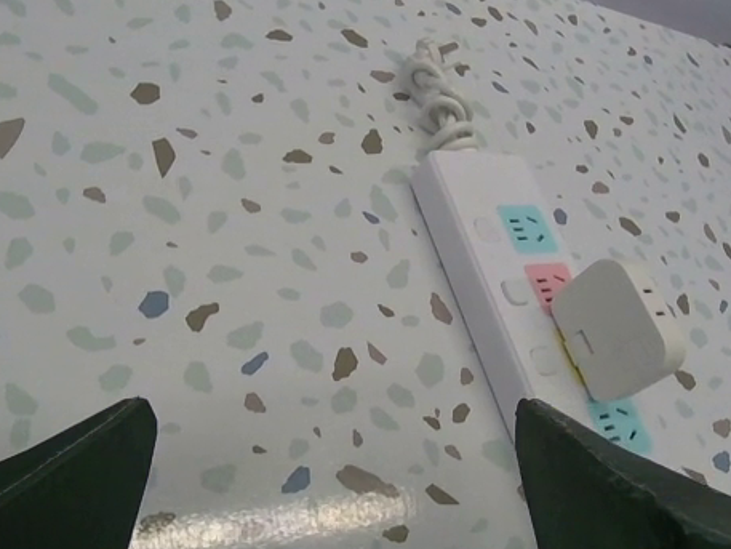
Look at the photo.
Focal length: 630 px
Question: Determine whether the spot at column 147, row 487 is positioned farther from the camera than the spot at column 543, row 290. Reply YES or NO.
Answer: NO.

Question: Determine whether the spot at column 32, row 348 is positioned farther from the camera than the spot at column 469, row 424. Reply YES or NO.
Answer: NO.

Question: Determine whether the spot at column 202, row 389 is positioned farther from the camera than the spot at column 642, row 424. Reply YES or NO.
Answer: NO.

